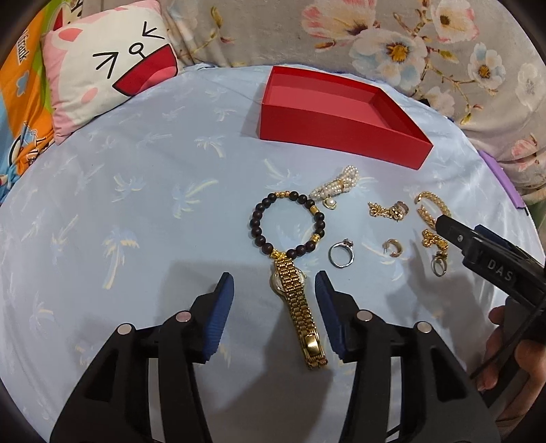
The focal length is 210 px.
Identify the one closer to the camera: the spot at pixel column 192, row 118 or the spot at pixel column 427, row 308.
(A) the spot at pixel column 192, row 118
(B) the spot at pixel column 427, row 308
(B)

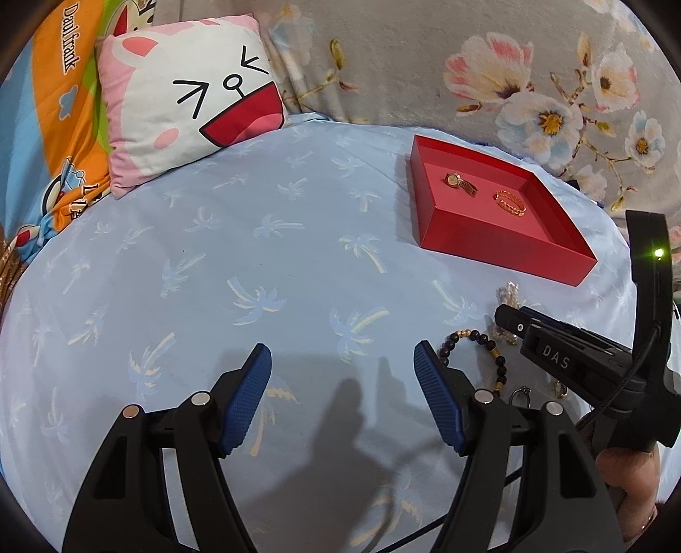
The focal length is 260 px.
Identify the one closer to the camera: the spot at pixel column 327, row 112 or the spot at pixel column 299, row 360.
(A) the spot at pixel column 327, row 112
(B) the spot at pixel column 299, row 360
(B)

